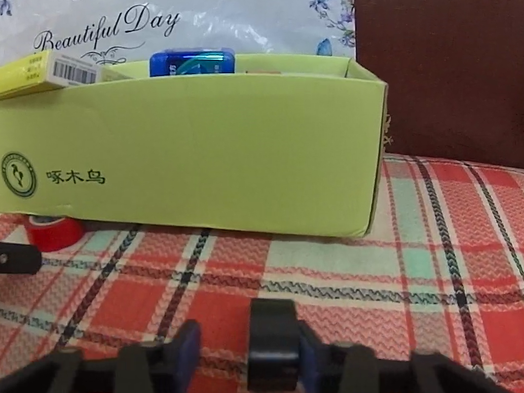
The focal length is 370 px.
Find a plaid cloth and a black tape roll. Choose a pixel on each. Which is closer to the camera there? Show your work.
Plaid cloth: at (504, 270), depth ≈ 18.2 cm
Black tape roll: at (274, 333), depth ≈ 12.3 cm
Compare the depths: 12.3 < 18.2
Closer to the camera: black tape roll
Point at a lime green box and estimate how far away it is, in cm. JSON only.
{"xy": [246, 150], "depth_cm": 18.1}
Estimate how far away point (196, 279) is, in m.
0.199
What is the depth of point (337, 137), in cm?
16.9
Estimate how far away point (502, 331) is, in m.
0.152
